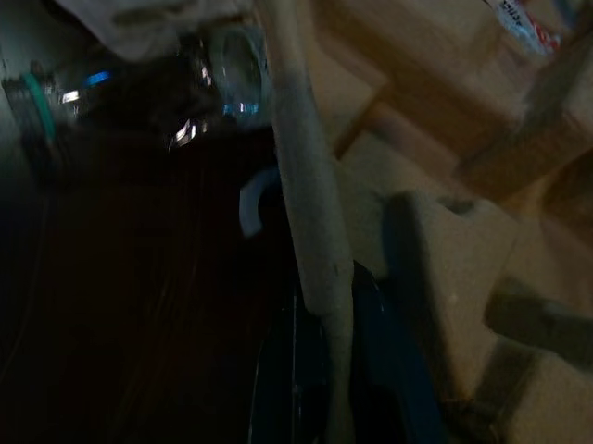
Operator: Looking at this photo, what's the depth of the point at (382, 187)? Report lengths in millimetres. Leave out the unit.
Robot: 132
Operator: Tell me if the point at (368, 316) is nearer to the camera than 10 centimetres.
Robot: yes
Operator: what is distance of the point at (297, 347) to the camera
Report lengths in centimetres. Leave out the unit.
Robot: 6.8
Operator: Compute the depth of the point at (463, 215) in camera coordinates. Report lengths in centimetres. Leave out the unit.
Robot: 11.4
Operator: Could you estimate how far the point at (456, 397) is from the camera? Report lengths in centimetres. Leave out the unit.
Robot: 8.6
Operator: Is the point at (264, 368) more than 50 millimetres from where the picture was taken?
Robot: yes
